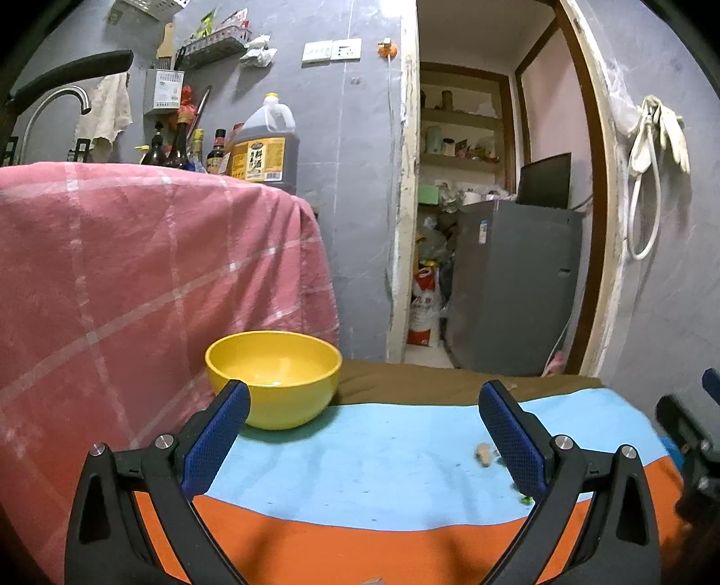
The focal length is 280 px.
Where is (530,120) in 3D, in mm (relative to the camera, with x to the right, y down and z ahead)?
(1152, -1243, 1308)

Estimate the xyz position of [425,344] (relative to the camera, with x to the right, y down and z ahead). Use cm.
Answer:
(38.7, 25.6, 165.3)

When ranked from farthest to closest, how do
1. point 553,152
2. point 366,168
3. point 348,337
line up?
1. point 553,152
2. point 348,337
3. point 366,168

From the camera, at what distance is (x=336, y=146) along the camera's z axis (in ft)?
2.088

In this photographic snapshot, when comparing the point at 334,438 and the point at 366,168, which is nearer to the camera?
the point at 334,438

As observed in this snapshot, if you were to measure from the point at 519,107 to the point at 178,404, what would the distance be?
2.375 metres

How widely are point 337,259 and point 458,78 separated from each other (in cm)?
198.5

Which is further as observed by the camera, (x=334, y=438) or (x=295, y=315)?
(x=295, y=315)

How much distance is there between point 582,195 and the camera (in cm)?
89.8

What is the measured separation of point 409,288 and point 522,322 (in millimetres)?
675

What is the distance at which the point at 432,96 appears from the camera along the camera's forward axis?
1.621m

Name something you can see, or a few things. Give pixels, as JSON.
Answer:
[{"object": "yellow bowl", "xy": [273, 378]}]

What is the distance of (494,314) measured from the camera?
1.074 metres

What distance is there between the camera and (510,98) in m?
1.441

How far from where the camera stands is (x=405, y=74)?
0.563 metres

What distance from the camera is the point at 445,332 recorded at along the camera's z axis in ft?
5.314

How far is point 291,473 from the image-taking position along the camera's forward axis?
0.624ft

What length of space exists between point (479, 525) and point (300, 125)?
33.47 inches
